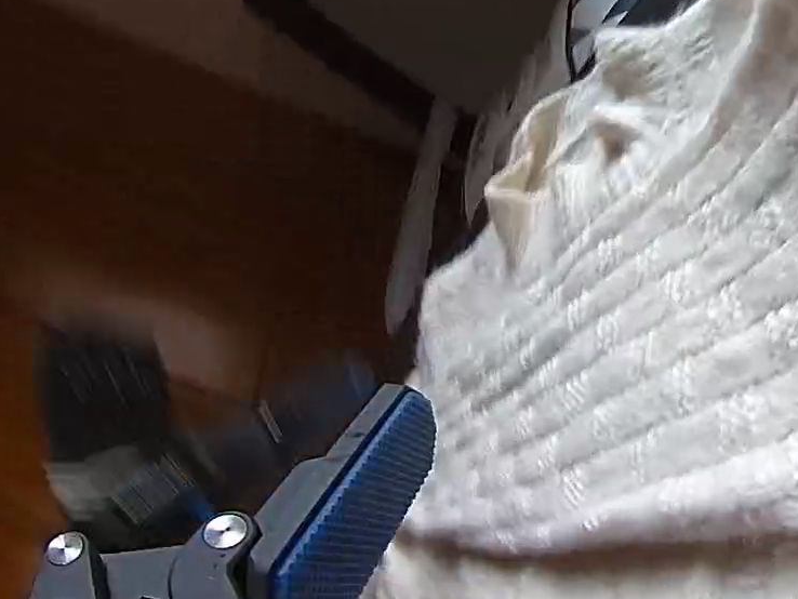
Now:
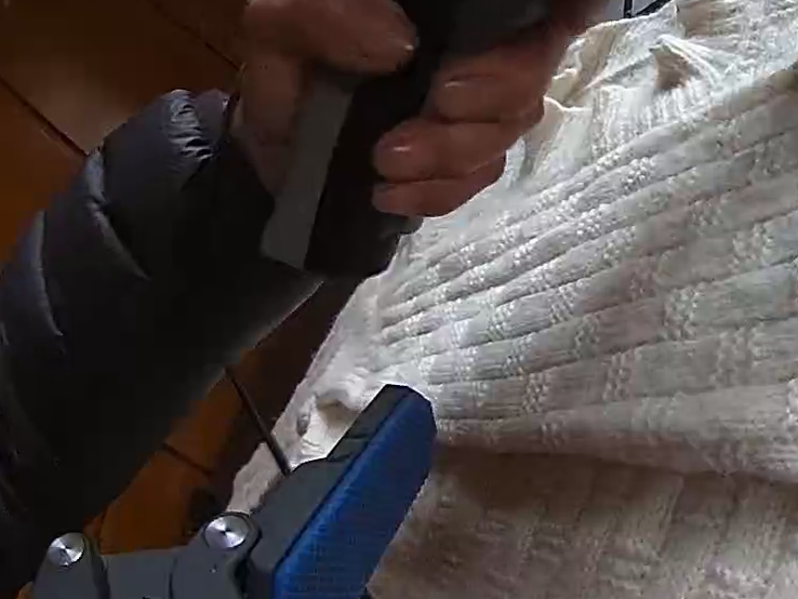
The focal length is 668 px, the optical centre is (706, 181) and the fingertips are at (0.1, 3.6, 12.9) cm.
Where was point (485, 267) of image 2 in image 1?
[497, 374]
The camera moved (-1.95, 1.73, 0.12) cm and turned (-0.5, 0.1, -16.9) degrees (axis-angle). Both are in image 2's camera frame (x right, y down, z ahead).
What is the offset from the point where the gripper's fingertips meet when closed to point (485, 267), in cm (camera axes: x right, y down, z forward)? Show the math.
In image 1: (497, 374)
Lens distortion: too large to triangulate
Depth: about 30.6 cm
Right of the camera: about -10.6 cm
Down from the camera: about 4.1 cm
From the fingertips = (right, down, depth) - fingertips = (-10.6, 4.1, 30.6) - (0.1, 3.6, 12.9) = (-10.7, 0.5, 17.7) cm
Is that point where the fingertips would close? no
